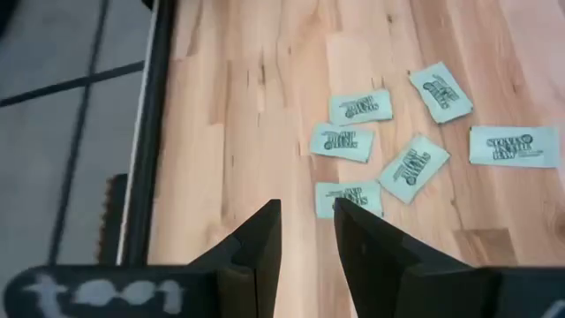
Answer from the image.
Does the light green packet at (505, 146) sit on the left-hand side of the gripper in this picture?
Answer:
no
